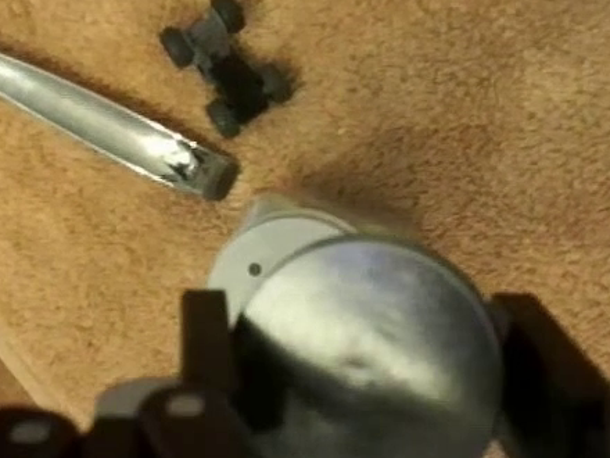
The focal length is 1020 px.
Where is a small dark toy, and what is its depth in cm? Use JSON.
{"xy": [250, 86], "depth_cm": 31.6}
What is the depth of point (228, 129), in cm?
31.8
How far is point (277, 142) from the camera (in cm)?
32.2
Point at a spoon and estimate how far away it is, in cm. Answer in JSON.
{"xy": [157, 151], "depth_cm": 32.5}
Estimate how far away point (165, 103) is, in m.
0.33
